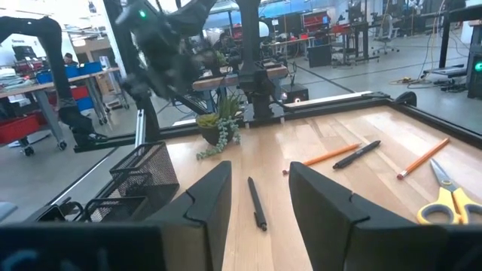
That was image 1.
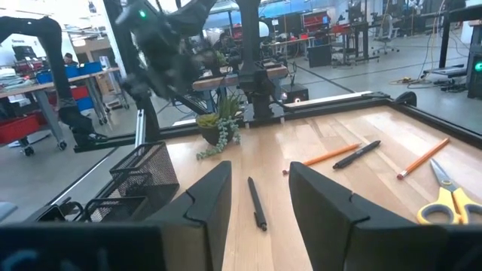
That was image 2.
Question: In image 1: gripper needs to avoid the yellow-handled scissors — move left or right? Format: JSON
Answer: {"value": "left"}

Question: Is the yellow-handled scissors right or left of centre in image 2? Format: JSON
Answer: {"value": "right"}

